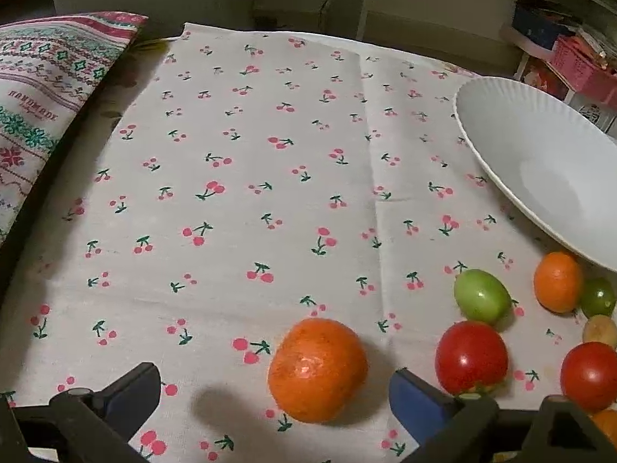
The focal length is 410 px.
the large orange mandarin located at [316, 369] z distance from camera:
15 cm.
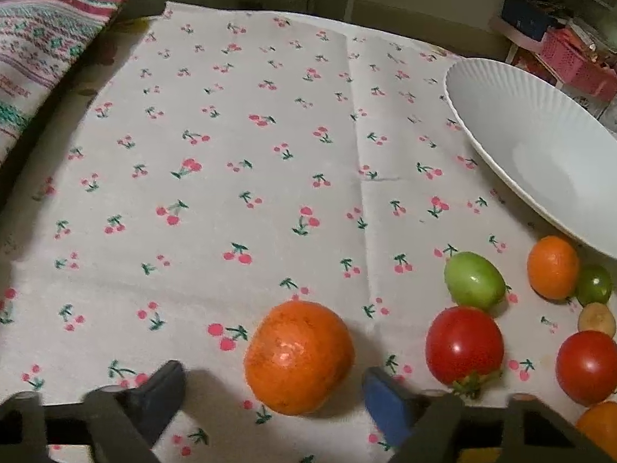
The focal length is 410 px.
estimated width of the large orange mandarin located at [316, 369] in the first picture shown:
4 cm.
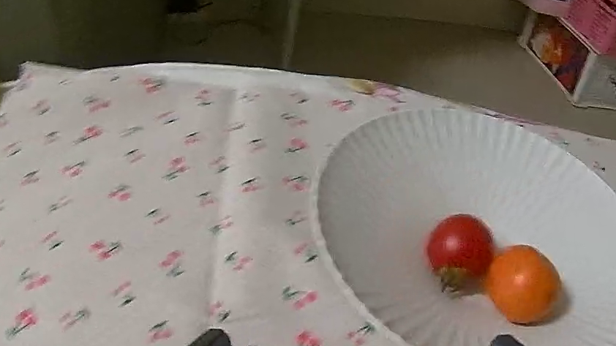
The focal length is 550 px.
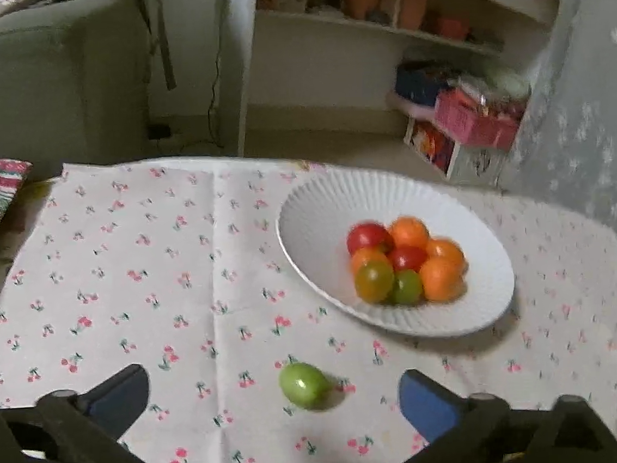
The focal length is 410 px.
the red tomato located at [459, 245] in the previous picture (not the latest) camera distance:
29 cm.
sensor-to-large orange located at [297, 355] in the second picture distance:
14 cm.
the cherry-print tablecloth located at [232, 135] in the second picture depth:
24 cm.
